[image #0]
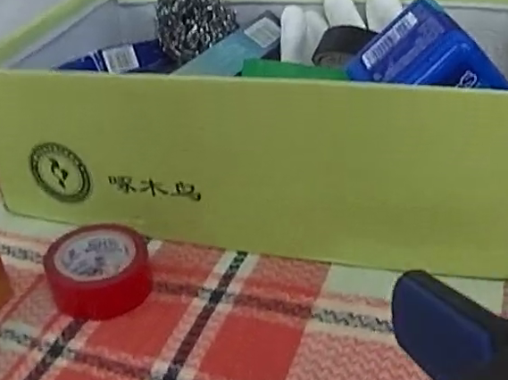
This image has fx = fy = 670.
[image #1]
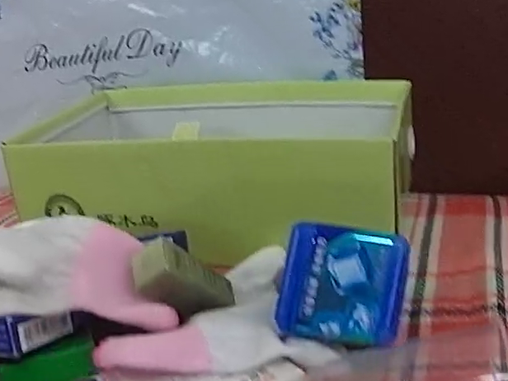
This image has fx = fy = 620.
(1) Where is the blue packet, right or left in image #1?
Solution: Right
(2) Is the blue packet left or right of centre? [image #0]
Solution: Right
